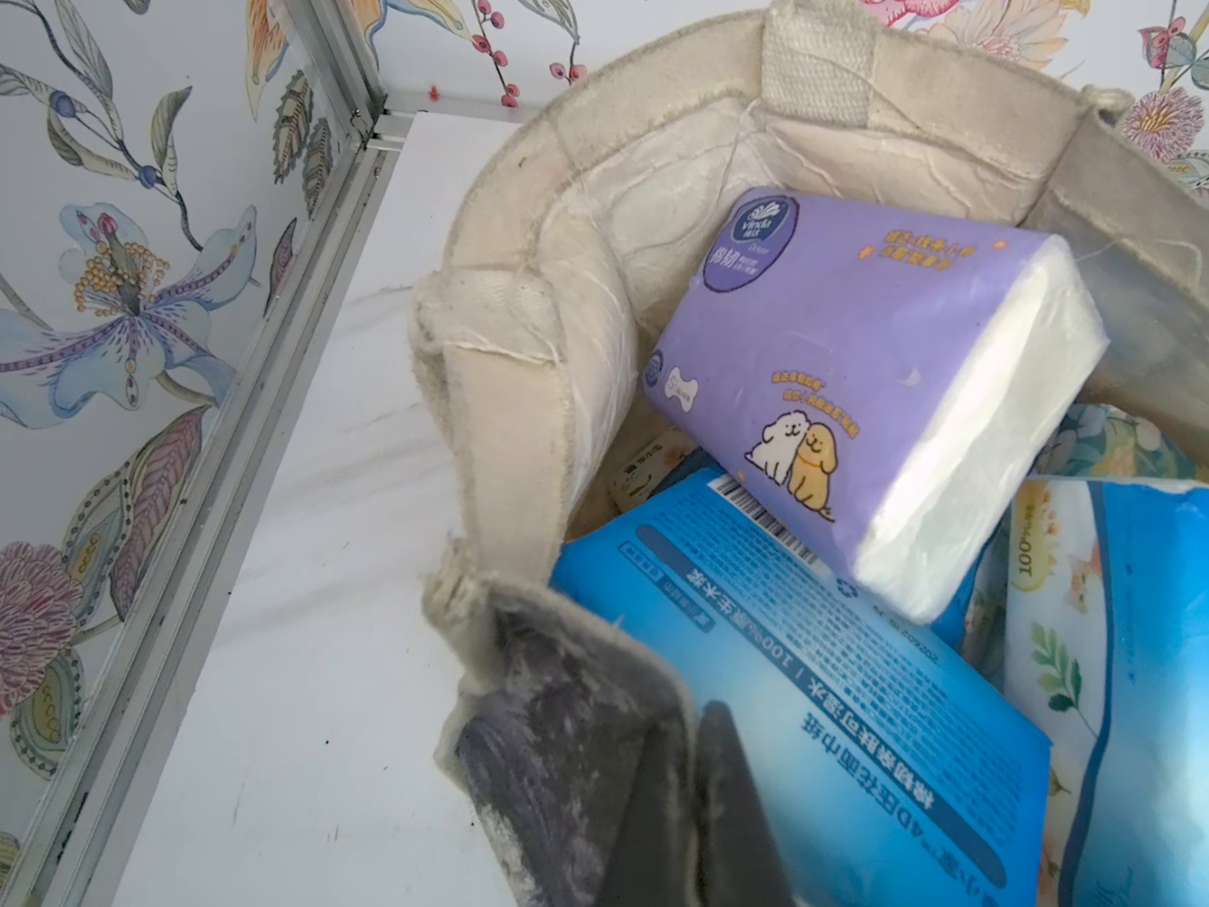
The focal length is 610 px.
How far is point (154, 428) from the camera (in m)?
0.397
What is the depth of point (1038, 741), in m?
0.178
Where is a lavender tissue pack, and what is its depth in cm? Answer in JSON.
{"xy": [881, 348], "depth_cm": 17.7}
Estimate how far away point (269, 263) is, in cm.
48.9
